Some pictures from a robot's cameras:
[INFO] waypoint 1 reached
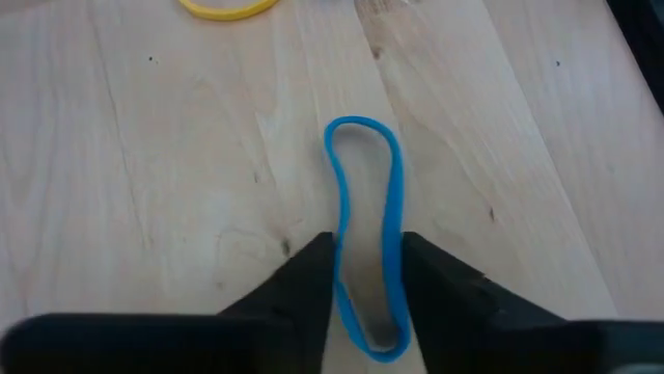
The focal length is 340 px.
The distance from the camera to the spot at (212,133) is 106 mm.
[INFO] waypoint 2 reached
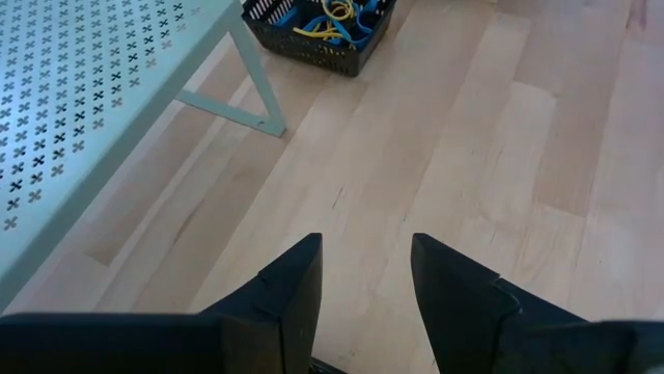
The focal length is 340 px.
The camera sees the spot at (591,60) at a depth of 362 mm.
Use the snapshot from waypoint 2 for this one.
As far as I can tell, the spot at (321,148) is 347 mm from the camera.
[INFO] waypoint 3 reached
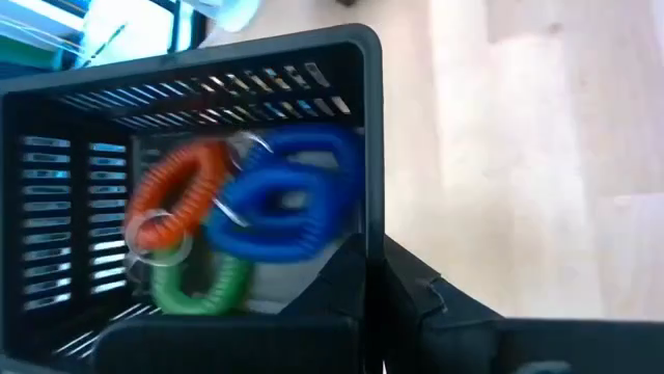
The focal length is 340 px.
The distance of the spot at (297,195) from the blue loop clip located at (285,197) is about 6 mm.
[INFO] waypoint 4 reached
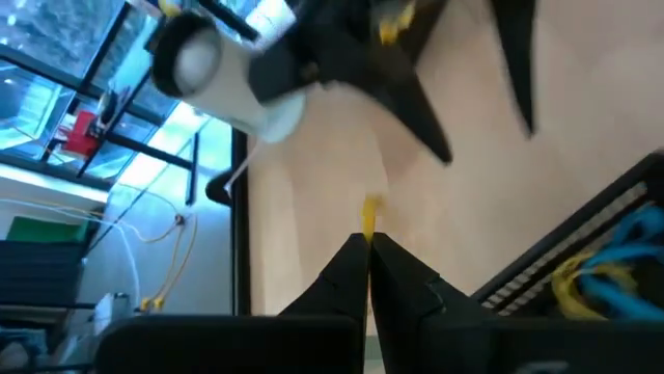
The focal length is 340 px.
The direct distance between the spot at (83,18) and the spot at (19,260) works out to 2570 mm.
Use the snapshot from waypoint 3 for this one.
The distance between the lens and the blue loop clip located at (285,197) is 155 mm.
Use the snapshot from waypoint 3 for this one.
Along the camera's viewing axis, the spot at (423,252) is 280 mm out.
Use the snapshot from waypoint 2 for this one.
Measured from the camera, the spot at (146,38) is 215 mm away.
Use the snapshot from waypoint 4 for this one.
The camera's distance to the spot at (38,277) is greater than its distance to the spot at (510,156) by 3172 mm.
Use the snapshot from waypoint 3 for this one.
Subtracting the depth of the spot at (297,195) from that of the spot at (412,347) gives -91 mm.
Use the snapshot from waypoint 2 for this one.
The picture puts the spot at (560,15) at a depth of 394 mm.
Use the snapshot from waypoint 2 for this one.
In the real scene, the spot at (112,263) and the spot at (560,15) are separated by 559 mm, point to point.
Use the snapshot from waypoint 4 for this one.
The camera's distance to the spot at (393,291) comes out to 74 mm.
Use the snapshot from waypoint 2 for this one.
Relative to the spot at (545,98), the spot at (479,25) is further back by 53 mm.
